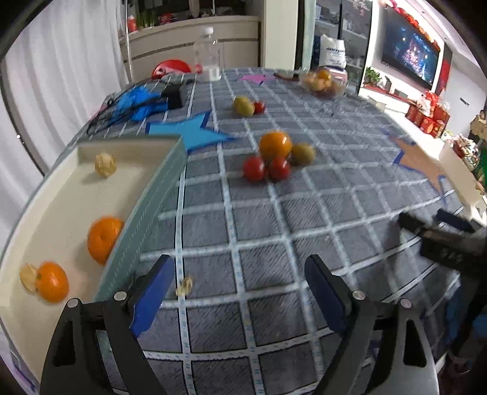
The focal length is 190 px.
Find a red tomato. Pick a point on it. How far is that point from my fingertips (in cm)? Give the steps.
Where the fingertips would meet: at (238, 255), depth ≈ 13.1 cm
Red tomato: at (254, 166), depth ≈ 17.0 cm
Forward = object depth - fingertip depth = 17.0 - 13.1 = 3.9 cm
Right of the fingertips ≈ 1.4 cm
Down from the fingertips ≈ -7.2 cm
Total distance = √(forward² + right² + down²) = √(3.9² + 1.4² + (-7.2)²) = 8.3 cm
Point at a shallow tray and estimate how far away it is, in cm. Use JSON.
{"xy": [141, 180], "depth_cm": 18.1}
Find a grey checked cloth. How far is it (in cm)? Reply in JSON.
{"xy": [251, 329], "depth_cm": 10.2}
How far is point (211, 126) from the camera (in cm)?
24.9
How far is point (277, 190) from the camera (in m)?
0.17
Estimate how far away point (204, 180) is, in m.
0.18
